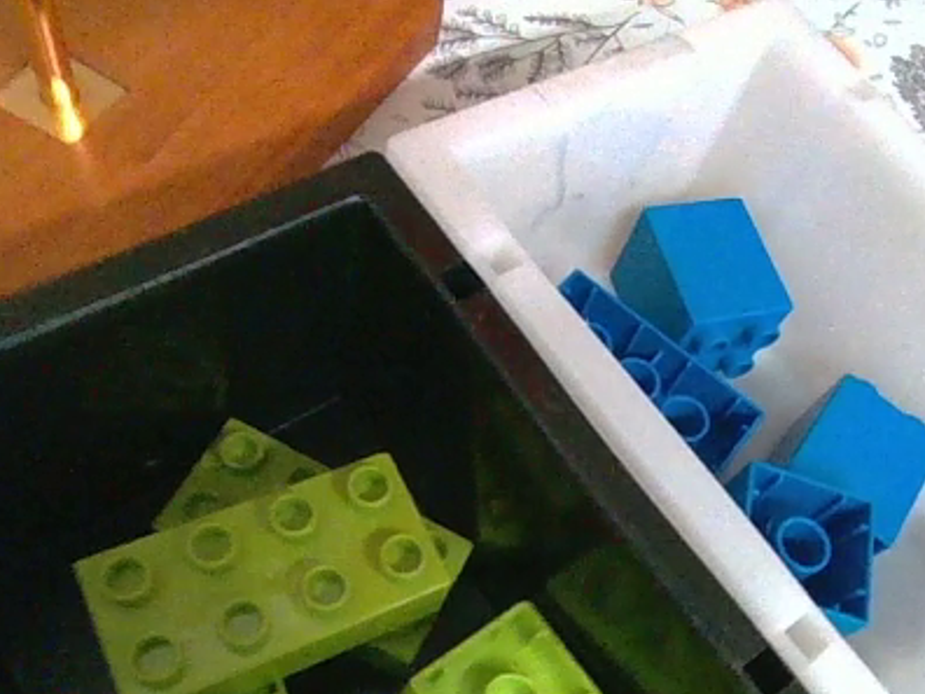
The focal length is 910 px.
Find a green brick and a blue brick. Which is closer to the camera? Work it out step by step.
Green brick: pixel (211, 608), depth: about 16.7 cm
Blue brick: pixel (818, 526), depth: about 20.6 cm
Compare the depths: 16.7 < 20.6
Closer: green brick
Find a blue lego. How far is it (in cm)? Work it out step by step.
Location: (692, 269)
Edge pixels: (640, 216), (778, 327)
Span in the image = sqrt((778 - 640)^2 + (327 - 216)^2) = 177 px
Physical span: about 4.8 cm
Distance from the camera = focal length * physical span / span in the image = 910 * 4.8 / 177 = 24.7 cm
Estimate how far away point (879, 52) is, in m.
0.36
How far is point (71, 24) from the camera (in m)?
0.25
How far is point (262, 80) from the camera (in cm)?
26.1
